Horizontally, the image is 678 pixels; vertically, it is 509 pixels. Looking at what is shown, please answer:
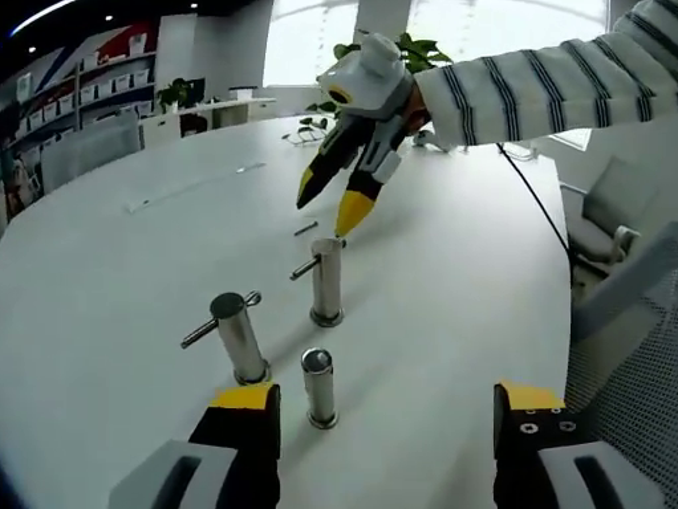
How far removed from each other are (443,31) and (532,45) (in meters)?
0.80

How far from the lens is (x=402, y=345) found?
0.20m

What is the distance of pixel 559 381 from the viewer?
0.15 metres

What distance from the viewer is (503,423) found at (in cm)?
7.4

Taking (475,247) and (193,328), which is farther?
(475,247)

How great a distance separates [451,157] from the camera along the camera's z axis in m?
0.76

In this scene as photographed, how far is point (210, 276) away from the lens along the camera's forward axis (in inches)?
9.89

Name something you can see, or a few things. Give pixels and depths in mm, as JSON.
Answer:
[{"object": "long sleeve", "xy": [563, 88], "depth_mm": 175}]

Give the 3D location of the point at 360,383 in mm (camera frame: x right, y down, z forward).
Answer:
(12, 84, 169)

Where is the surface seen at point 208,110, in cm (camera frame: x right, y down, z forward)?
(-191.4, -202.0, 331.7)

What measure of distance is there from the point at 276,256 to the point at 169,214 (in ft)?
0.69

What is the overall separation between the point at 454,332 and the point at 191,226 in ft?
1.07

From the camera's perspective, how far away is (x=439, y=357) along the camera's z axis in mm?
186

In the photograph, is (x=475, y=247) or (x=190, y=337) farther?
(x=475, y=247)

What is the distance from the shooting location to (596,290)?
8.08 inches

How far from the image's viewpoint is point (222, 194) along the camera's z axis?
41.4 centimetres

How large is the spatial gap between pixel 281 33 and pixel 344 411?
14.472 ft
